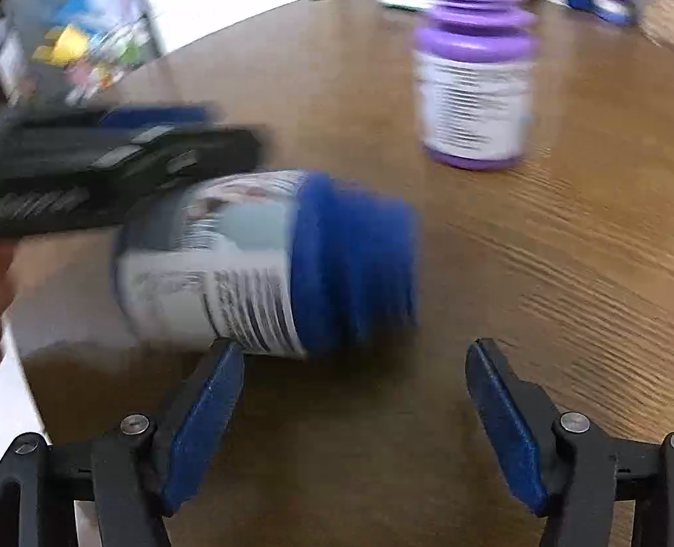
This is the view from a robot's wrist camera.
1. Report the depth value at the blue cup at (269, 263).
Its depth is about 11.3cm.
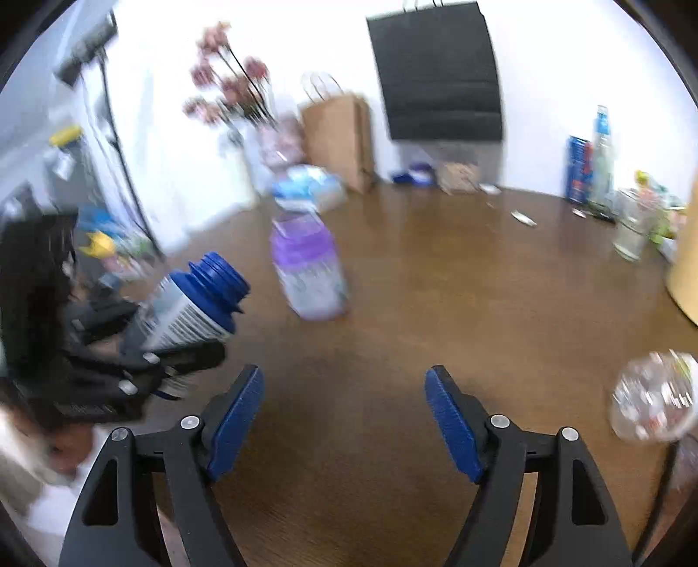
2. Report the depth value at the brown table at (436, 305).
Its depth is about 26.7cm.
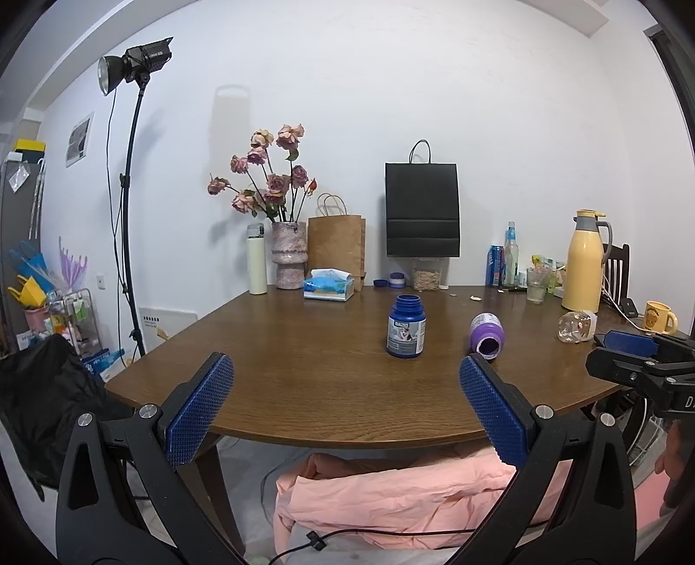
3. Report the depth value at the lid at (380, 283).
Its depth is about 99.1cm.
